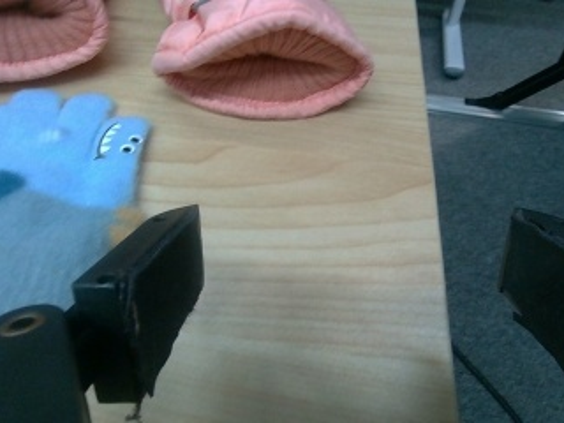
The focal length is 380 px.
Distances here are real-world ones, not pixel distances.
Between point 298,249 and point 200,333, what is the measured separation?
0.044 meters

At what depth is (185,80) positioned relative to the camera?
0.619 ft

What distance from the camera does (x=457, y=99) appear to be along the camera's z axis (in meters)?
1.211

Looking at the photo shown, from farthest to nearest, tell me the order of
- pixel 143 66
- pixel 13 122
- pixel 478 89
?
1. pixel 478 89
2. pixel 143 66
3. pixel 13 122

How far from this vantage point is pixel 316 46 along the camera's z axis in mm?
167

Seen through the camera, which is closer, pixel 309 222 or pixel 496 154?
pixel 309 222

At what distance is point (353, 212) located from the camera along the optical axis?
0.487 ft

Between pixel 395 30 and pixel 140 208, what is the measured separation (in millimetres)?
200

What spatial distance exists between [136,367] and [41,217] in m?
0.089

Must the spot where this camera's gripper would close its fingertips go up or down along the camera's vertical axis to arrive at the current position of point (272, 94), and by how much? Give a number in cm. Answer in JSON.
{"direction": "up", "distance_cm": 6.2}

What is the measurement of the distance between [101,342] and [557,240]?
85 millimetres

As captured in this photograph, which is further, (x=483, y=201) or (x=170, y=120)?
(x=483, y=201)

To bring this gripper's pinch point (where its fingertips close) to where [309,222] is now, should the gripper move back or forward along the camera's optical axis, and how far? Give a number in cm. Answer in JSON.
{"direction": "forward", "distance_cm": 3.5}

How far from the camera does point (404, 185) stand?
157 mm

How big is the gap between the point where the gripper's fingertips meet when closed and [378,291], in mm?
29

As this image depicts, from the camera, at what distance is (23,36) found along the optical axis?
0.194 m

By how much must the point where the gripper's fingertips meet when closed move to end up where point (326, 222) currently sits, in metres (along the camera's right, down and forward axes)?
(-0.001, -0.002, 0.034)

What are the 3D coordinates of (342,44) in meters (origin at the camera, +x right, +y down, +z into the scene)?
(0.027, -0.072, 0.164)

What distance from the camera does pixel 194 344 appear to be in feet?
0.384

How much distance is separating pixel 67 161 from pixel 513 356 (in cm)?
82.0

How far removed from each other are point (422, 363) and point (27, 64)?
0.220m

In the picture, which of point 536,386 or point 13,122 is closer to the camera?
point 13,122

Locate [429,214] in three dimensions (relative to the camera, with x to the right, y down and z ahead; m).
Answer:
(0.058, 0.001, 0.147)

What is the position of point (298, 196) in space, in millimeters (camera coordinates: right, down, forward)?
(7, -6, 155)

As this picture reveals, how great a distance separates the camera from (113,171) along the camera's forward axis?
0.507 ft

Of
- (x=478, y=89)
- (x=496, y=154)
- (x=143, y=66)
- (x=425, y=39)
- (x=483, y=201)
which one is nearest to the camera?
(x=143, y=66)

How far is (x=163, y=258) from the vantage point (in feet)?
0.248
